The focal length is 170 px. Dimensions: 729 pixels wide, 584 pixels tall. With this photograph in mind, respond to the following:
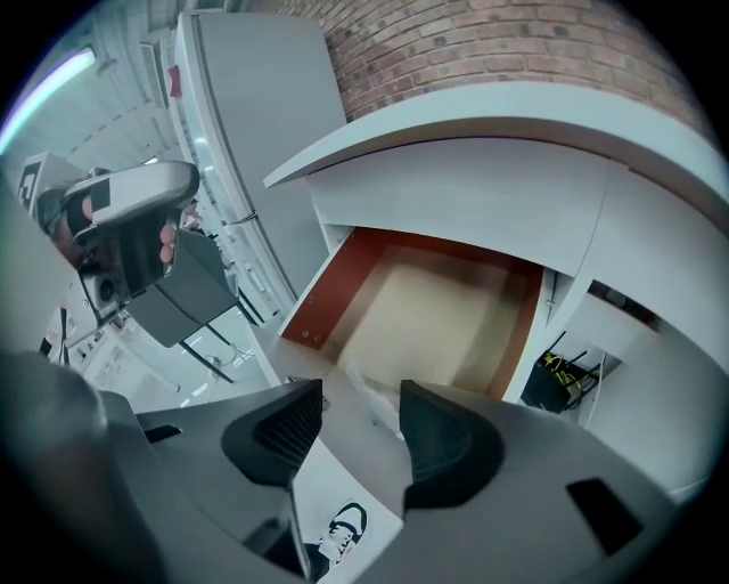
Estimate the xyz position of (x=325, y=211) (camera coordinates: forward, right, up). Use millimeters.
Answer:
(235, -55, 124)

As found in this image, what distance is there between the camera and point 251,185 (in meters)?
0.41

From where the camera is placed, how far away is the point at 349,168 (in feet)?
0.52

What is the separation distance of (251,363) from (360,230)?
100.4 cm

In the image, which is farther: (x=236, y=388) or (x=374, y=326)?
(x=236, y=388)

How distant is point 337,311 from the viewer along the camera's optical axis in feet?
1.06

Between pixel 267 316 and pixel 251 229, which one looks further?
pixel 267 316

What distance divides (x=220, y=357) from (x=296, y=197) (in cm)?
110.9

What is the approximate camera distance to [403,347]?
26.5 cm

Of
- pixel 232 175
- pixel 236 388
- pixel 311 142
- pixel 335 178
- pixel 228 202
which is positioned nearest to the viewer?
pixel 335 178

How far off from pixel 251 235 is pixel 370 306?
448mm

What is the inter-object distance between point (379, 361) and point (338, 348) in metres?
0.08

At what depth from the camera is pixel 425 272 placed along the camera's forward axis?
0.994 feet

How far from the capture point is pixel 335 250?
0.28 m

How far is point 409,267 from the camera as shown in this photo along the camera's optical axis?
321 millimetres

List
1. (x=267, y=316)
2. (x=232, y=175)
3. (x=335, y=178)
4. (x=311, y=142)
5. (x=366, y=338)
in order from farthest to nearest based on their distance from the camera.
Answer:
(x=267, y=316) > (x=311, y=142) > (x=232, y=175) > (x=366, y=338) > (x=335, y=178)

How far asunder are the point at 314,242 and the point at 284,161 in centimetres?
31.0

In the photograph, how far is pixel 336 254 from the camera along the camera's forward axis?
0.921 ft

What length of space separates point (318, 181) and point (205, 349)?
1.47 m

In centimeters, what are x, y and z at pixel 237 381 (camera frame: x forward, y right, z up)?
(80.6, -72.6, -49.7)

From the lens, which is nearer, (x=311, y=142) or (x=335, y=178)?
(x=335, y=178)

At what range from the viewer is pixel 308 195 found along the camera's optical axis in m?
0.56

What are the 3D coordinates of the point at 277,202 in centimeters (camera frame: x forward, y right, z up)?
(49.0, -28.0, 30.5)
